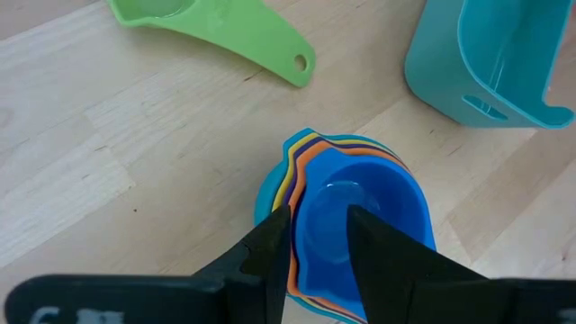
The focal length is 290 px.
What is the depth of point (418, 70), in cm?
19.9
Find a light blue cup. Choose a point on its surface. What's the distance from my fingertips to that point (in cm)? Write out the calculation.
Where the fingertips would meet: at (317, 215), depth ≈ 11.0 cm
Light blue cup: at (487, 41), depth ≈ 24.5 cm
Ahead = object depth − fingertip depth = 24.5 − 11.0 = 13.5 cm
Right of the fingertips ≈ 15.7 cm
Down from the fingertips ≈ -12.4 cm
Straight-line distance = √(ahead² + right² + down²) = √(13.5² + 15.7² + (-12.4)²) = 24.1 cm
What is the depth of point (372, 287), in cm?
8.0
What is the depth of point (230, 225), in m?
0.179
